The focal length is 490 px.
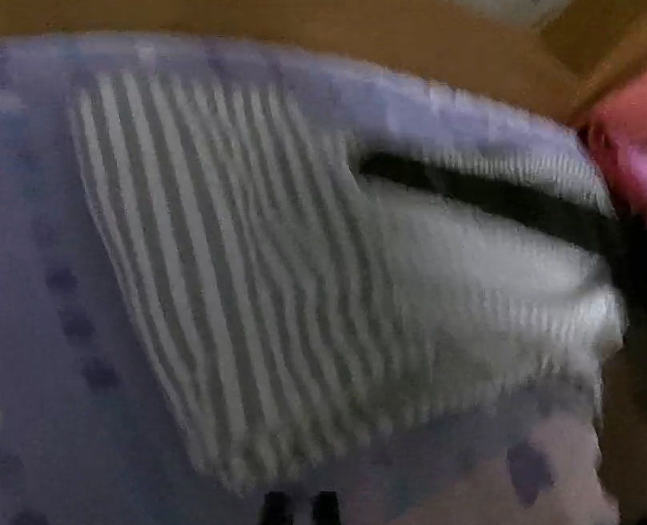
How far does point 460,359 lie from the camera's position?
23.8 centimetres

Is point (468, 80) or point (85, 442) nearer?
point (85, 442)

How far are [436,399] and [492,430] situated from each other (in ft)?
0.13

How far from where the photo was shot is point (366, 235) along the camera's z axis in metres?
0.26

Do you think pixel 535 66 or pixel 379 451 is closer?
pixel 379 451

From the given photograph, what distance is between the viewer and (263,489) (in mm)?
154

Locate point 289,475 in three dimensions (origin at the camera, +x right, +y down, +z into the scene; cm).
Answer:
(-1.2, 7.4, 16.1)

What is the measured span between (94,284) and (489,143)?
0.39 m

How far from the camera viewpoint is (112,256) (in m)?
0.18

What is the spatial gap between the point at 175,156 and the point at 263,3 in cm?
15.7

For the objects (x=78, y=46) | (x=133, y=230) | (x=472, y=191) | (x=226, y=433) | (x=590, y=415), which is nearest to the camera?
(x=472, y=191)

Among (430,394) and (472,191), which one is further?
(430,394)

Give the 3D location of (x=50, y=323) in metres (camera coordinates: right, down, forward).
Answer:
(-0.094, 0.017, 0.151)

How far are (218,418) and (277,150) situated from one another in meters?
0.15

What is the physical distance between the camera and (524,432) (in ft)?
0.78

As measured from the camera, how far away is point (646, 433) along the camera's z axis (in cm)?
13.5

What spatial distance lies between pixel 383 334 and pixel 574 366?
0.15 meters

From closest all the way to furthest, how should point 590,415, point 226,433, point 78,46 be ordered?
1. point 226,433
2. point 78,46
3. point 590,415

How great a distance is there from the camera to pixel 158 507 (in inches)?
5.28

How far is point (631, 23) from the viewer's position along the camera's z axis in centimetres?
52.0

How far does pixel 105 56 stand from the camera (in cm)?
24.0

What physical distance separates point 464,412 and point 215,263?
0.14m

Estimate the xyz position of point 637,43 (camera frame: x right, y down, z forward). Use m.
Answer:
(0.434, -0.341, 0.548)
